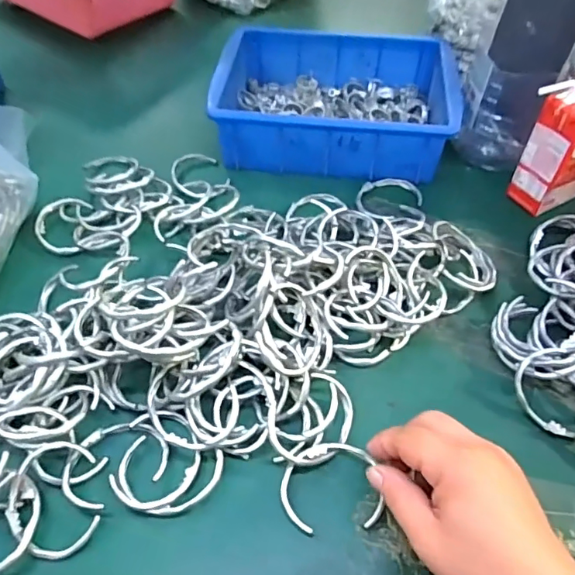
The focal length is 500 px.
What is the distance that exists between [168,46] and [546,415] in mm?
640

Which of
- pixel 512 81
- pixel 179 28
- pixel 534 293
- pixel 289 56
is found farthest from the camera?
pixel 179 28

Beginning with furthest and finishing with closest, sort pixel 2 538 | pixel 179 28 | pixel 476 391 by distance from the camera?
pixel 179 28, pixel 476 391, pixel 2 538

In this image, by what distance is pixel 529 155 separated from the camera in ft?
1.52

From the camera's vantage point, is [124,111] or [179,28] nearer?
[124,111]

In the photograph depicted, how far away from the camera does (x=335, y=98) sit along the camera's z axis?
22.86 inches

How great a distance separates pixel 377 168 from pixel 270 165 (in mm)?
110

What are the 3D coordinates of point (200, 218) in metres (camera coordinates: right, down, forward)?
(-0.082, -0.065, 0.470)

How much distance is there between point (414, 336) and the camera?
0.41m

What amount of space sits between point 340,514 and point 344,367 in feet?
0.35

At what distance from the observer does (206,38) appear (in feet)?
2.31

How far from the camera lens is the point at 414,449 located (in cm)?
27.7

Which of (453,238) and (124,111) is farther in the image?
(124,111)

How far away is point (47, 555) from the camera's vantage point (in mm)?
306

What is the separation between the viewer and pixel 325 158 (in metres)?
0.51

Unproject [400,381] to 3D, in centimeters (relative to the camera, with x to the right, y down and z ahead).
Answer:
(8.6, 7.1, 38.0)

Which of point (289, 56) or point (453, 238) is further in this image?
point (289, 56)

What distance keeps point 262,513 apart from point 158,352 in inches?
4.90

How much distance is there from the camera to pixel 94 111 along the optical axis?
0.61 metres

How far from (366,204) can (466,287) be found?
134mm

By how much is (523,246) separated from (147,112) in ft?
1.49

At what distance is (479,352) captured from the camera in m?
0.40

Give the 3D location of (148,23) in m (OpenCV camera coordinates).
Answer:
(-0.200, -0.380, 0.720)
